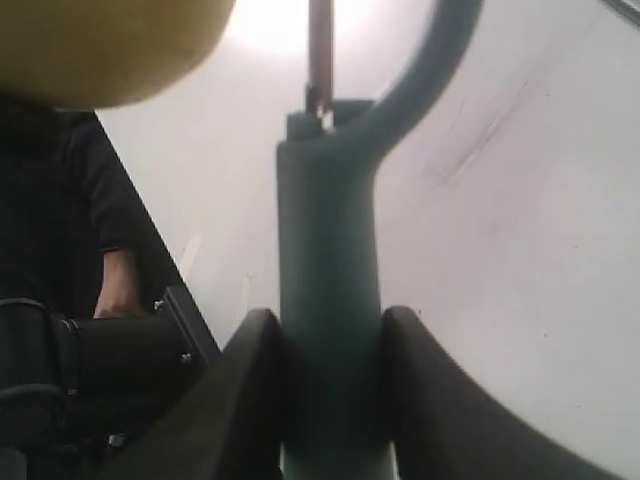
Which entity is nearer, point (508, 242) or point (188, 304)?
point (508, 242)

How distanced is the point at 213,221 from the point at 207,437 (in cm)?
41.0

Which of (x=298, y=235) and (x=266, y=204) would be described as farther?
(x=266, y=204)

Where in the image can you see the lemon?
(88, 28)

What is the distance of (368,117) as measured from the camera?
0.327ft

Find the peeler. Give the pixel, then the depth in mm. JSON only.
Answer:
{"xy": [330, 249], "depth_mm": 100}

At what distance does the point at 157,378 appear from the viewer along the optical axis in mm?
465

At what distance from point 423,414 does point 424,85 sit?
55mm

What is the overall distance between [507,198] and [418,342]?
183 millimetres

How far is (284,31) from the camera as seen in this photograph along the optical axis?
0.42 m

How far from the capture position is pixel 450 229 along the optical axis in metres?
0.29

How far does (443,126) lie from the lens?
0.30m

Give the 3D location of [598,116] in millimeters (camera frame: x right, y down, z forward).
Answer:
(115, -51, 236)

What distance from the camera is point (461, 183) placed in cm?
28.4

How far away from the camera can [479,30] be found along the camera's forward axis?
28.5cm

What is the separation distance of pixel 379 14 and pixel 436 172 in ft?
0.38

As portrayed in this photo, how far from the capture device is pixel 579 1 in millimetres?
247

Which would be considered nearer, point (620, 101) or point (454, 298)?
point (620, 101)

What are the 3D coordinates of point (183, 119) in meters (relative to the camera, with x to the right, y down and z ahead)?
(-0.131, -0.115, 0.541)
